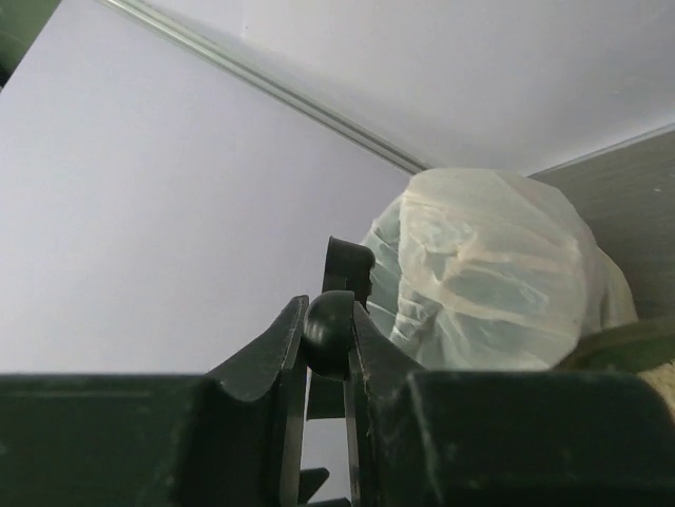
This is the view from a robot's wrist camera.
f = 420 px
- The spot at pixel <269, 128> further away than the spot at pixel <580, 268>? Yes or no?
- Yes
- The spot at pixel <554, 312> and the spot at pixel <81, 89>: which of them is farther from the lens?
- The spot at pixel <81, 89>
- Tell me how far into the scene the spot at pixel <65, 332> sits, measured from the camera. [millimetres]
- 734 millimeters
- the depth at the spot at pixel <525, 132> in millimetres?
- 690 millimeters
